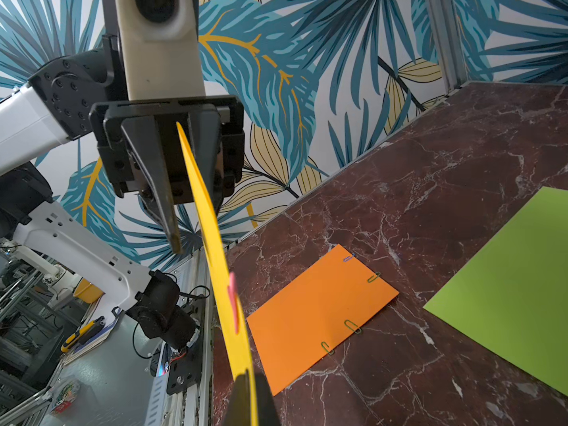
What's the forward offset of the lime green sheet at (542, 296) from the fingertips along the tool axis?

15.1 centimetres forward.

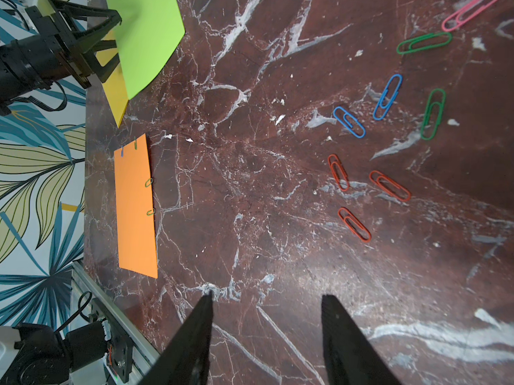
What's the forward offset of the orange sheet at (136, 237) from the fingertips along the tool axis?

24.9 centimetres forward.

